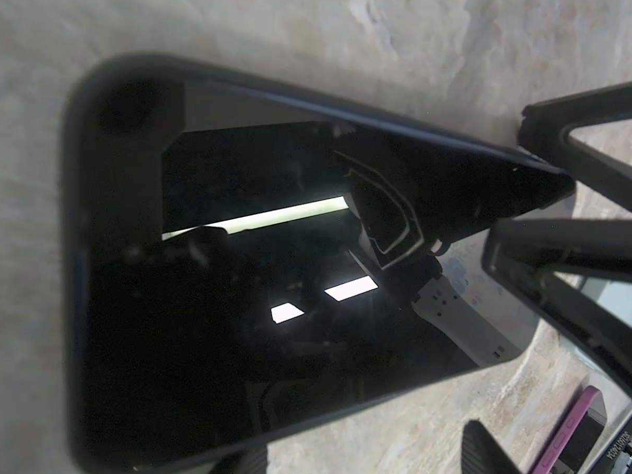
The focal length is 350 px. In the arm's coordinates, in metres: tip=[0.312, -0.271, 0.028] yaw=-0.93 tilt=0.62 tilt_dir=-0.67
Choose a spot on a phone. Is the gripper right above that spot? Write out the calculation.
Phone: at (250, 297)
Spot straight below the gripper: (335, 409)
Error right in the picture ≈ -0.020 m
Error up in the picture ≈ 0.040 m
Picture right, in the arm's axes = (cos(yaw), sin(yaw)) = (cos(-0.93), sin(-0.93)) = (0.598, -0.802)
Picture up, in the arm's axes = (-sin(yaw), cos(yaw)) = (0.802, 0.598)
Move = error right * picture right + error up * picture up = -0.020 * (0.598, -0.802) + 0.040 * (0.802, 0.598) = (0.020, 0.040) m
Target = tip + move = (0.312, -0.271) + (0.020, 0.040) = (0.332, -0.231) m
Distance to move = sqrt(0.020^2 + 0.040^2) = 0.045 m
Lined up (within 0.02 m)? 0.045 >= 0.02, so no
